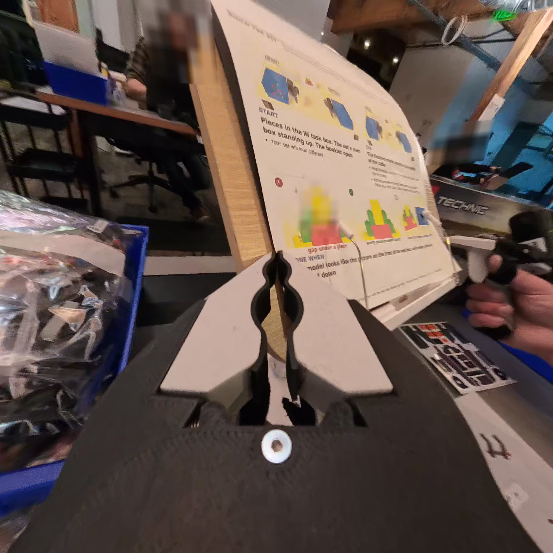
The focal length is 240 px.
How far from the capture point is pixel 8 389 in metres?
0.165

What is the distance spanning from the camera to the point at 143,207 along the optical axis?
7.124 ft

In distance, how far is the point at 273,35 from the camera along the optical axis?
19.6cm

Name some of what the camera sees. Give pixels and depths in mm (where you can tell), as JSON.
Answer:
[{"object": "blue bin", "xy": [135, 287]}, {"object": "printed instruction sheet", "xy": [333, 165], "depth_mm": 207}, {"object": "sticker sheet", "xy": [451, 356], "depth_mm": 446}]

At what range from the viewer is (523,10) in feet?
9.307

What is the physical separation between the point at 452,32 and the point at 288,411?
253.41 inches

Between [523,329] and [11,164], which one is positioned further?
[11,164]

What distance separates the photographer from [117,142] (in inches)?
77.55

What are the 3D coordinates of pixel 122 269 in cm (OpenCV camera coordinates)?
(-15.8, -0.8, 25.0)

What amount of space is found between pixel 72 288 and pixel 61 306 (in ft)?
0.073

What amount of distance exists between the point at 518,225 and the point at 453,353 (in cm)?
24.3

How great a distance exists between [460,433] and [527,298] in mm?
389

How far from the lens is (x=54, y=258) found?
210mm

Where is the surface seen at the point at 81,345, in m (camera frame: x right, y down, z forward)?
(-0.134, 0.047, 0.167)

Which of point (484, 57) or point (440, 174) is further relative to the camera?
point (484, 57)

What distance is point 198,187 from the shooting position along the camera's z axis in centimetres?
212.4

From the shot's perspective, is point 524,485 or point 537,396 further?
point 537,396

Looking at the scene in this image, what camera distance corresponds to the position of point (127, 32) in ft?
8.903
